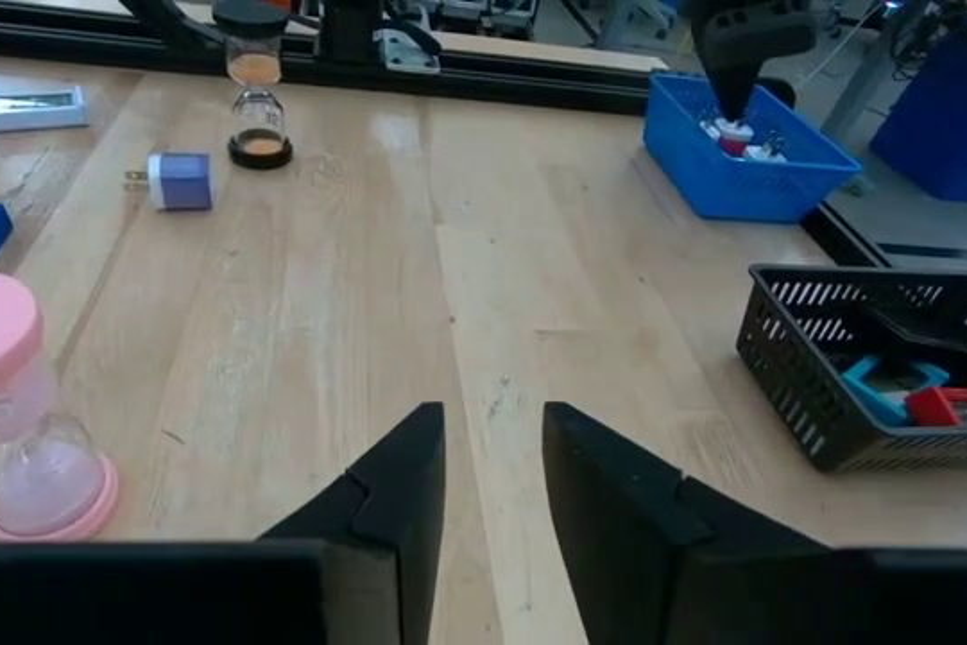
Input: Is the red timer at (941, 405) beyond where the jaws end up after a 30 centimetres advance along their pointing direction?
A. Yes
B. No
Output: B. No
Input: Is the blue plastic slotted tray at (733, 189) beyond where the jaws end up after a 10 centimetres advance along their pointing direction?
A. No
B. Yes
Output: B. Yes
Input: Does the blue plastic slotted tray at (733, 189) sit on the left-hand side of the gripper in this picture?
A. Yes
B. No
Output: B. No
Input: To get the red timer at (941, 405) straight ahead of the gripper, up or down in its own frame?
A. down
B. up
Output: A. down
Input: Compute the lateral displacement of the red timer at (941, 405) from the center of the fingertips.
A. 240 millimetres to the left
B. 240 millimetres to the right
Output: B. 240 millimetres to the right
